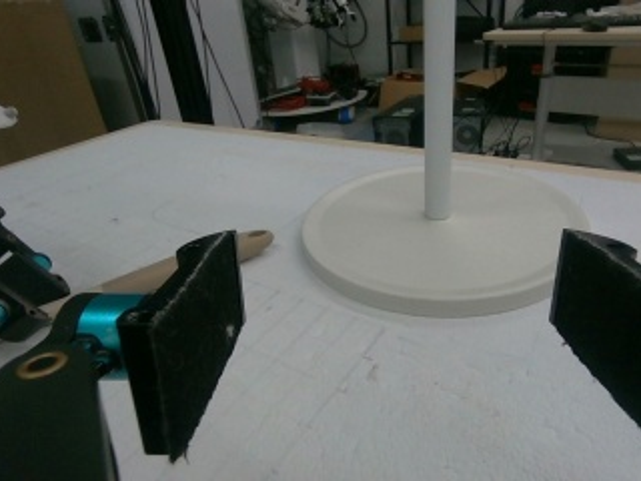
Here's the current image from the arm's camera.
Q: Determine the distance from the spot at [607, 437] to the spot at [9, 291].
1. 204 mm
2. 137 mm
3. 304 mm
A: 3.
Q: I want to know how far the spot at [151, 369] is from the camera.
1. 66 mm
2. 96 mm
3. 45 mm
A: 1.
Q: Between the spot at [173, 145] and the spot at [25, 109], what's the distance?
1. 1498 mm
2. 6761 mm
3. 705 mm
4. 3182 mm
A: 1.
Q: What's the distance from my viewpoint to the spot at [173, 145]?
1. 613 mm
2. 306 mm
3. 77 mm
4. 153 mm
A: 1.
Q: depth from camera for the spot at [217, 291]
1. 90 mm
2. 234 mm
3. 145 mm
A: 1.
